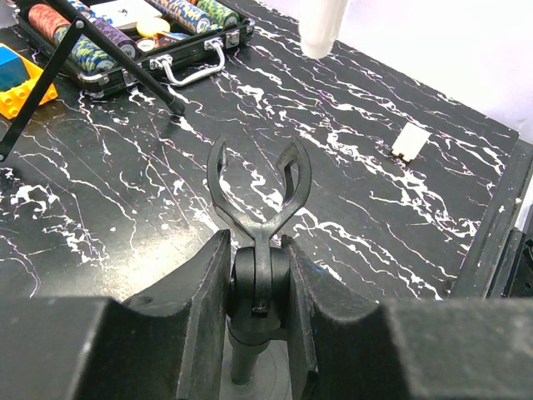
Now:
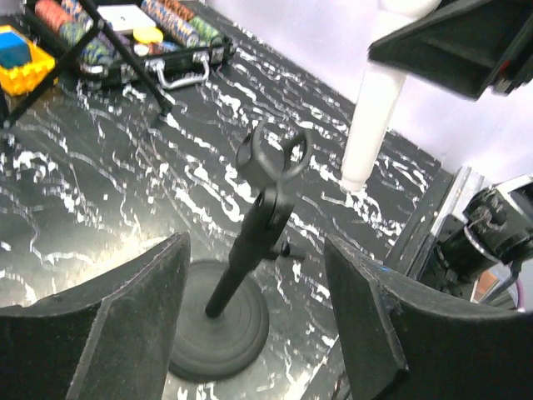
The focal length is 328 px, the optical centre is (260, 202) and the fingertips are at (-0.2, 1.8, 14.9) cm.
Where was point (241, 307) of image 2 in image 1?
[275, 363]
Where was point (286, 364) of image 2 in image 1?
out of view
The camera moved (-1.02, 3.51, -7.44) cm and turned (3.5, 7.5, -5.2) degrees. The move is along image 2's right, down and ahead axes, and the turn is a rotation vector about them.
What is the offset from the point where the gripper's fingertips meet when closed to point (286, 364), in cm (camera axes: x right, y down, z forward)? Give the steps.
In image 1: out of view, so can't triangulate
Depth by eye ≈ 30.9 cm
Right of the camera = (x - centre x) × depth / focal length = (286 - 260) × 30.9 / 328 = 2.4 cm
Down from the camera = (y - centre y) × depth / focal length = (364 - 202) × 30.9 / 328 = 15.3 cm
From the fingertips = (right, down, depth) - fingertips = (2.4, 15.3, 30.9) - (-0.2, 1.8, 14.9) = (2.6, 13.5, 16.0) cm
Between the fingers? no
